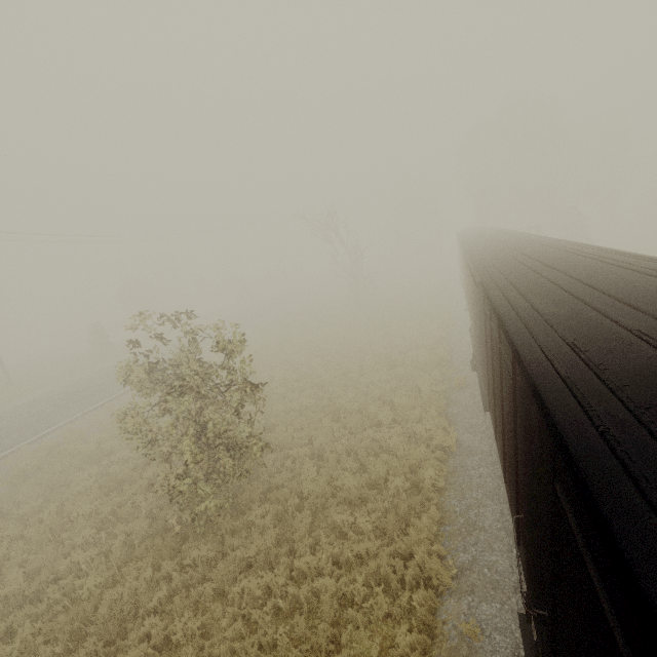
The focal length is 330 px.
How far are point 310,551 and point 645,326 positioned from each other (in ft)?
26.0

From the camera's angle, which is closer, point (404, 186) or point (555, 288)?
point (555, 288)

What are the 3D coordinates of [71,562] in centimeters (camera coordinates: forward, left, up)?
(847, 663, -602)

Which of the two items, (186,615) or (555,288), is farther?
(186,615)

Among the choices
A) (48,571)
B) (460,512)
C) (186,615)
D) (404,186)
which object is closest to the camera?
(186,615)

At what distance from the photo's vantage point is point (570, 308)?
14.4 ft

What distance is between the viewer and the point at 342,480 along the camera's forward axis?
916 cm

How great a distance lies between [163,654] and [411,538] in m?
5.36

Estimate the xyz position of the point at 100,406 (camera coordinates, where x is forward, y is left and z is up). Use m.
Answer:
(18.59, 12.93, -4.39)

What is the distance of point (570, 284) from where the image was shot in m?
5.37

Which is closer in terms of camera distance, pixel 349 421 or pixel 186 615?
pixel 186 615

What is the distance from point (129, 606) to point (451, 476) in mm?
7933

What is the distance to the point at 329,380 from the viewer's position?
1658 centimetres

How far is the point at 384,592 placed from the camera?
6.73 metres

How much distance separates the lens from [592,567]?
6.50 feet

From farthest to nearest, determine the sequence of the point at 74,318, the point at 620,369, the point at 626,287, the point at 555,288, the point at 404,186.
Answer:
the point at 74,318, the point at 404,186, the point at 555,288, the point at 626,287, the point at 620,369

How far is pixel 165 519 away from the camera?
8031 millimetres

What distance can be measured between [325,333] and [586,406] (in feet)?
73.8

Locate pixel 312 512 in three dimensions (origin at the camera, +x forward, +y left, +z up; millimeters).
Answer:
(8945, 433, -5018)
